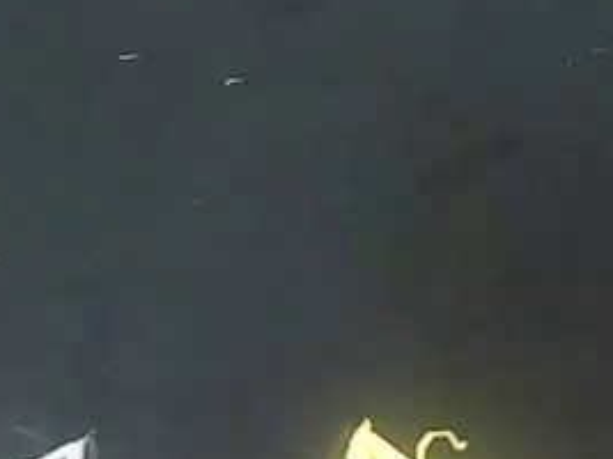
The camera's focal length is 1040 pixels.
Q: What's the 3D distance the surface at (x=480, y=246) to the surface at (x=467, y=448)?
Options: 46 mm | 66 mm
A: 46 mm
Q: What's the camera's distance to the surface at (x=14, y=76)?
Options: 348 mm | 237 mm
A: 237 mm
Q: depth from camera for the surface at (x=42, y=170)
Options: 391 mm | 227 mm
A: 227 mm
Q: What is the true 3D distance from the surface at (x=506, y=347) to the surface at (x=42, y=170)?
Options: 107 mm | 206 mm
A: 107 mm
Q: Length of the straight line joining the surface at (x=14, y=76) and the surface at (x=88, y=313)?
Options: 61 mm | 33 mm | 10 mm | 18 mm
A: 61 mm
Q: Estimate the camera's range to the surface at (x=506, y=347).
Options: 334 mm | 223 mm
A: 223 mm
Q: Is it more than 140 mm from the camera to the surface at (x=88, y=313)?
Options: Yes | No
A: Yes
